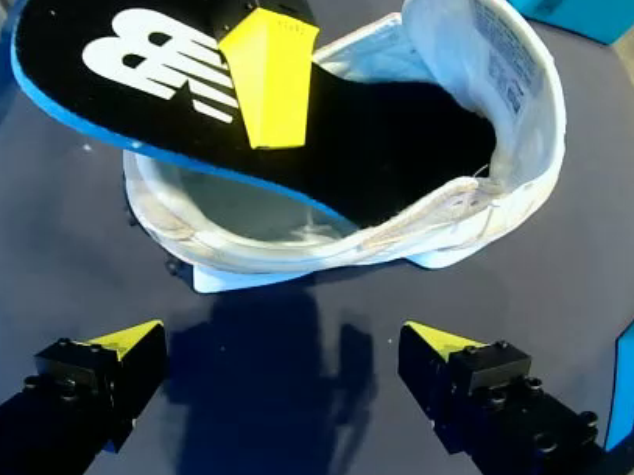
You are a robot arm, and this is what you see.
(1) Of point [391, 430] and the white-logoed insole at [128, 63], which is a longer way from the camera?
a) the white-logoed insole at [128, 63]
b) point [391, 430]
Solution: b) point [391, 430]
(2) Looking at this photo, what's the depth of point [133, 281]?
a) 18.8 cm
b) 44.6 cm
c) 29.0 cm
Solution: a) 18.8 cm
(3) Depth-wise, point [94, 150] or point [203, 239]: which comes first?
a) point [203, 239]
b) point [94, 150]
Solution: a) point [203, 239]
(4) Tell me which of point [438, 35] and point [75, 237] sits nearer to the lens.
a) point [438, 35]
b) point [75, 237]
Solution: a) point [438, 35]
